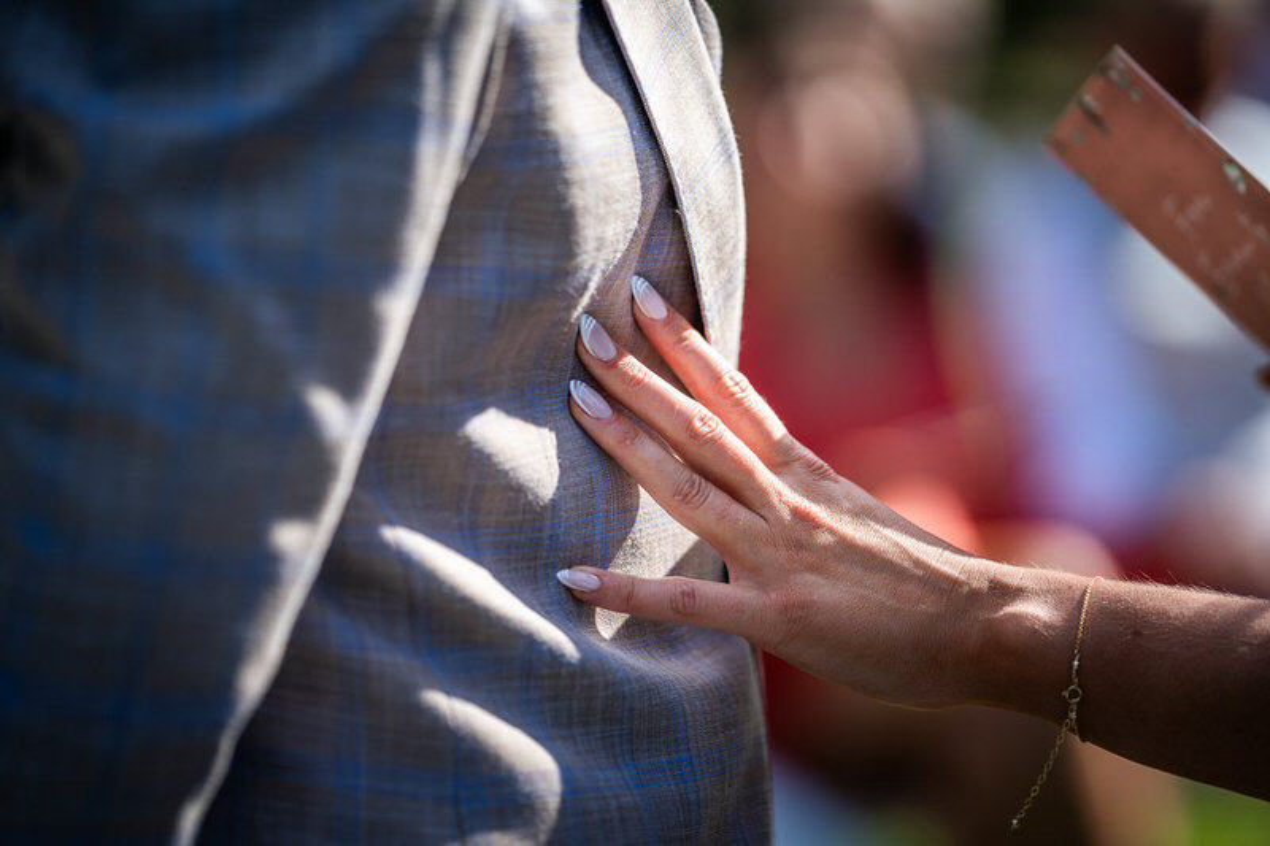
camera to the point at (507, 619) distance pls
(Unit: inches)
18.8 inches, roughly.
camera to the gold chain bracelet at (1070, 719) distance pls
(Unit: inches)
21.8 inches, roughly.
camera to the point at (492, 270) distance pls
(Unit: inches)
18.6 inches, roughly.
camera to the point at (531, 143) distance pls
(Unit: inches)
18.4 inches, roughly.
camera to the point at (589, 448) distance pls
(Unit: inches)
20.3 inches, roughly.
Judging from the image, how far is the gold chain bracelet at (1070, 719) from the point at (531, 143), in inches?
About 10.2 inches.
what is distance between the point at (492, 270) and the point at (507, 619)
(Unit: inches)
Looks like 3.9 inches.
